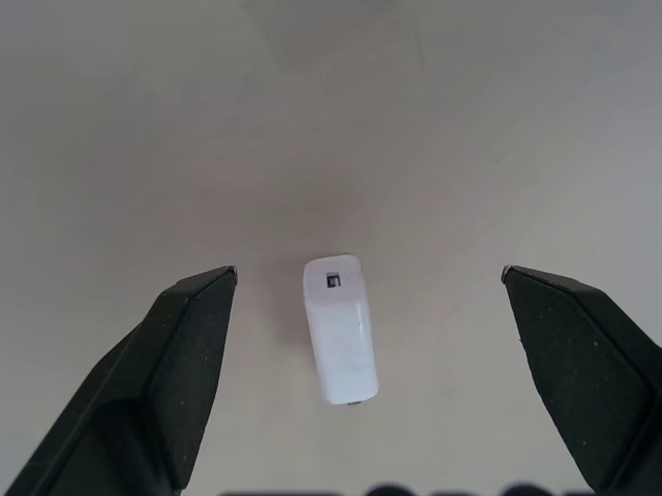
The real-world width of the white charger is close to 0.021 m.
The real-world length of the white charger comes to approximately 0.055 m.
